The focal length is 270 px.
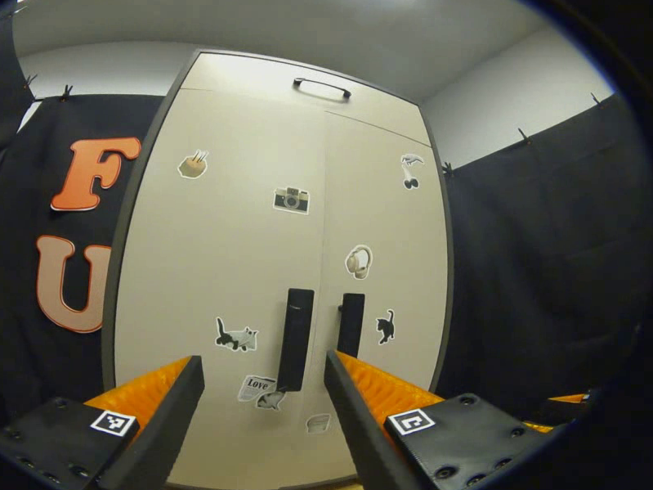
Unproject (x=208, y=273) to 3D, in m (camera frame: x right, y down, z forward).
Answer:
(-0.133, 0.038, 0.275)

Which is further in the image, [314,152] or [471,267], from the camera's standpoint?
[471,267]

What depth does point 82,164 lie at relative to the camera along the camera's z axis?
0.51 metres

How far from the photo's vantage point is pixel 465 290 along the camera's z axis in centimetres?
93.7

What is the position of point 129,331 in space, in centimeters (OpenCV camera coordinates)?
(-21.7, 11.8, 22.1)

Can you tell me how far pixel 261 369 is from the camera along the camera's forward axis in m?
0.28

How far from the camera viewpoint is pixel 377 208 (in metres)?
0.38

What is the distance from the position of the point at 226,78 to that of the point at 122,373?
0.55 meters

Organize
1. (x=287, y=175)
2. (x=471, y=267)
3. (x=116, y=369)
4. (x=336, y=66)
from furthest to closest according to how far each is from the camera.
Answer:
(x=336, y=66)
(x=471, y=267)
(x=287, y=175)
(x=116, y=369)

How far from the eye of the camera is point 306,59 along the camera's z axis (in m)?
1.58

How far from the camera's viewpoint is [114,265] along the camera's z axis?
23.0cm

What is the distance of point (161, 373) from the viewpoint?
0.10 metres

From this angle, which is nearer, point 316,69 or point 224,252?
point 224,252

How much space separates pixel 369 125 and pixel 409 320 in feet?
1.23

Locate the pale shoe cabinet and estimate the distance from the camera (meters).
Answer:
[231, 251], 0.291 meters

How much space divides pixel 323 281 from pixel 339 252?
49mm

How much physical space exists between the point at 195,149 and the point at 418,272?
38.5 centimetres

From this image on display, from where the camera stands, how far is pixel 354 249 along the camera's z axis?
35.3 centimetres
